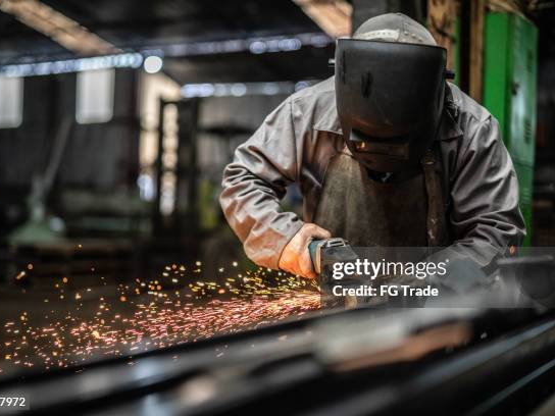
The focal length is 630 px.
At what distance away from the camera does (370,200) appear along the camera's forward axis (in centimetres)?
142

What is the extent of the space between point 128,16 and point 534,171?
346cm

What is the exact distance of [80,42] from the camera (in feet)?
10.6

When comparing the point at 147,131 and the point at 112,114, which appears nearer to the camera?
the point at 147,131

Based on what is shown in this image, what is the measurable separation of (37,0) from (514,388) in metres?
1.87

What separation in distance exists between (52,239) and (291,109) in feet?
17.7

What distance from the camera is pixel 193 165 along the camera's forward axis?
6.53 meters

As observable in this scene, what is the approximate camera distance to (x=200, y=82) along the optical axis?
8.08 meters

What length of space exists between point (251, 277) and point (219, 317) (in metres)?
0.78

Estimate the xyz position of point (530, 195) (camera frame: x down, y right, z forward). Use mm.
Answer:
(-36, 711, 1778)

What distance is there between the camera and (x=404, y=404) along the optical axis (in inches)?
28.1

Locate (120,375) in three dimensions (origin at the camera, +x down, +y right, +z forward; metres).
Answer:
(0.22, -0.20, 0.81)

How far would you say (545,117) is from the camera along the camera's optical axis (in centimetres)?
231

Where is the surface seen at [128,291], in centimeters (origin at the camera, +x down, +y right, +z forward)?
(56, -100, 416)

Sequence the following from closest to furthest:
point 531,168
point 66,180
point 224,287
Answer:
1. point 531,168
2. point 224,287
3. point 66,180

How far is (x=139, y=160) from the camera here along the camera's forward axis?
9.68 metres

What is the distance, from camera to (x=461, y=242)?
1.32 metres

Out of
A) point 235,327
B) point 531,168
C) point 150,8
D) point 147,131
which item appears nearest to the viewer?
point 235,327

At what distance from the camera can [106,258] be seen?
6.18m

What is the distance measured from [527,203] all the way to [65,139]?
372 inches

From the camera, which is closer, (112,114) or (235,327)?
(235,327)

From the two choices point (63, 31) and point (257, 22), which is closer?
point (63, 31)

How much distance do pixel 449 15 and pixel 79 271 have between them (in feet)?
15.9
